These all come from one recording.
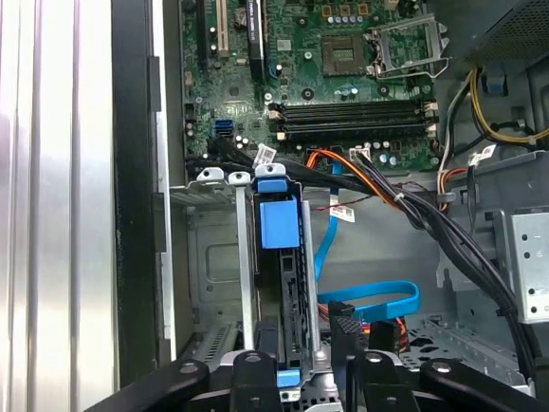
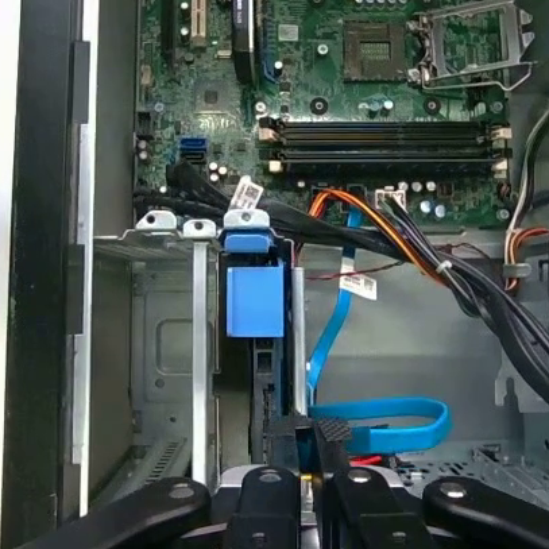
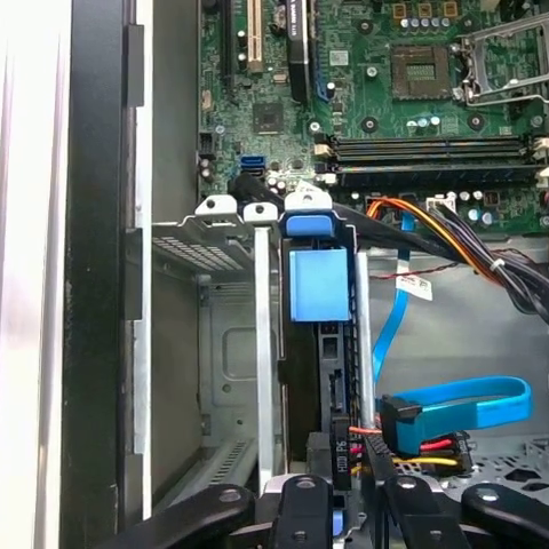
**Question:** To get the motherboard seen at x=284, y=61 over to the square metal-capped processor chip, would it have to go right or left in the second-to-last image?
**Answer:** right

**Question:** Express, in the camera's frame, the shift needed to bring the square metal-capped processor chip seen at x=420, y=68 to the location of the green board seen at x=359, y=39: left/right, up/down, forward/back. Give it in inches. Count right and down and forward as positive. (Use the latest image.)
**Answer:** [-1.7, -0.9, 0.2]

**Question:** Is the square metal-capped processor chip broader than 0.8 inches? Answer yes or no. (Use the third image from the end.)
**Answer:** yes

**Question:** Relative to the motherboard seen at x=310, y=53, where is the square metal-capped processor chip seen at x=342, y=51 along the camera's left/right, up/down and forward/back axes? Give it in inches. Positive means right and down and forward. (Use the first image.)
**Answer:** [1.3, -0.2, 0.2]

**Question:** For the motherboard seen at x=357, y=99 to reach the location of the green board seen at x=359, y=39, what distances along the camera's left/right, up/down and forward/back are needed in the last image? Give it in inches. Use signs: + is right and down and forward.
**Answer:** [0.1, -1.9, 0.2]

